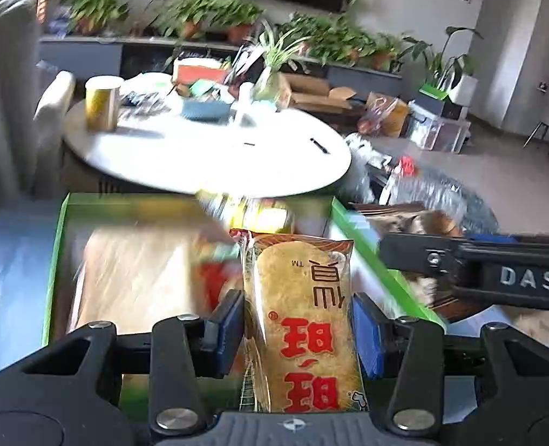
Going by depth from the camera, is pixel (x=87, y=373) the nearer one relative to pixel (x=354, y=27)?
yes

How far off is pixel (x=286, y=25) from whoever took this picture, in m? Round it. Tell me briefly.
It's roughly 2.44 metres from the lens.

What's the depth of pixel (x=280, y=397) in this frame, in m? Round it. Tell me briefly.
Its depth is about 0.12 metres.

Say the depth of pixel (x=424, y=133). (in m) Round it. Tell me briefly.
Its depth is about 2.67 metres.

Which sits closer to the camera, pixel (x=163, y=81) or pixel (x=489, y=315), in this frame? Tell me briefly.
The closer one is pixel (x=489, y=315).

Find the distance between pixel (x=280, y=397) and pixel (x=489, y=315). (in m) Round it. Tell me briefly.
It's about 0.37 metres.

